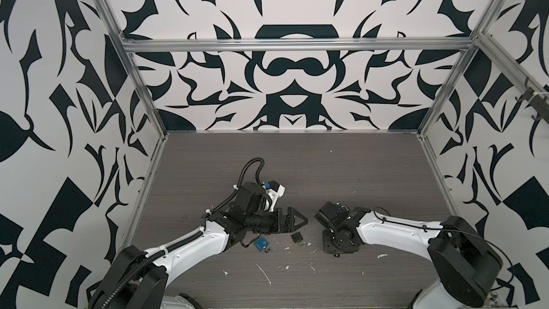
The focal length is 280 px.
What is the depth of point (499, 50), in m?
0.843
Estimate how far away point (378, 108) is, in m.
1.206
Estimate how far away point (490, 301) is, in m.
0.836
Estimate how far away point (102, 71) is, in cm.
87.8
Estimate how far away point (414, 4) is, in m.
0.875
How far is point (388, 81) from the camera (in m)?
1.102
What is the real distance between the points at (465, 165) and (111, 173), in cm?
124.9
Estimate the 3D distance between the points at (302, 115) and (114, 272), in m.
0.949
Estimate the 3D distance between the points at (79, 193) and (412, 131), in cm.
131.4
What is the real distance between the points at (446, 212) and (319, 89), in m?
0.664
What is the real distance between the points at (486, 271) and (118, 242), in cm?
103.8
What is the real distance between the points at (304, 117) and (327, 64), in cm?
26.2
